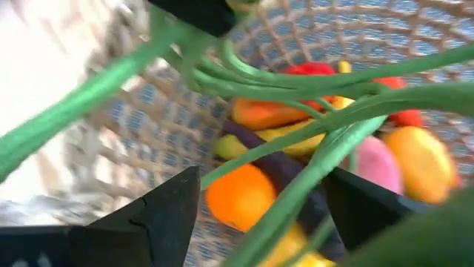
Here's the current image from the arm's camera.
Operator: If this photo were printed on thin paper and viewed from the printed side, on which side would the pink fruit seen at (374, 167) be: right or left? Format: JSON
Robot: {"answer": "right"}
Operator: If the image were cropped to keep only x < width / 2, would the pink fruit seen at (374, 167) be cut out? Format: JSON
Robot: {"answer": "yes"}
